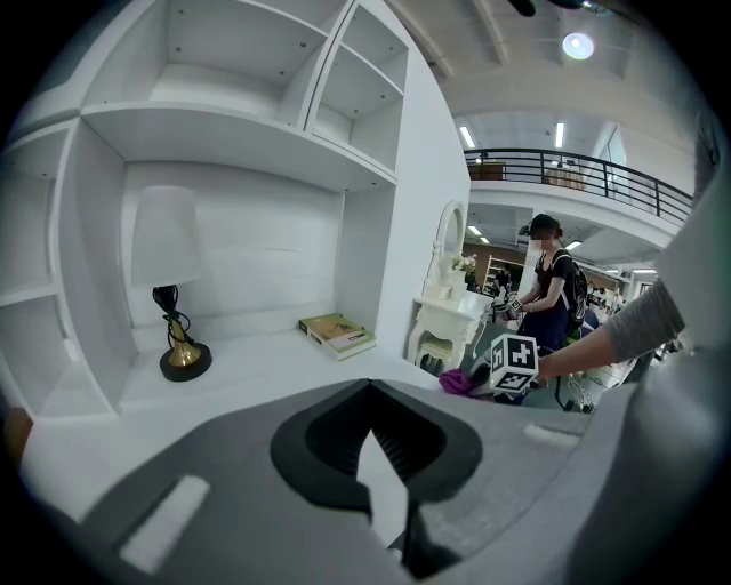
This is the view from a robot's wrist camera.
camera-to-spot at (422, 376) distance (cm) = 43.3
the spot at (229, 178)/the spot at (422, 184) closer to camera = spot at (229, 178)
the spot at (388, 317) z distance from camera (cm) = 106.2
camera-to-spot at (370, 265) distance (cm) = 54.1
farther from camera (the spot at (438, 336) vs the spot at (216, 286)) = spot at (438, 336)
